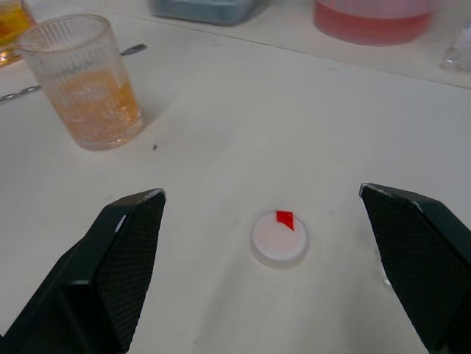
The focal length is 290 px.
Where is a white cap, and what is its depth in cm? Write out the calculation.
Pixel: (279, 237)
Opposite edges: (250, 239), (308, 239)
Span in pixels = 308 - 250 = 58 px
Real span ~ 3.7 cm
Depth = focal length * real span / span in pixels = 290 * 3.7 / 58 = 18.5 cm
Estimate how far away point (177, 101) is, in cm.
30.5
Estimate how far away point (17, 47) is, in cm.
20.2
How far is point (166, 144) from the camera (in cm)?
26.3
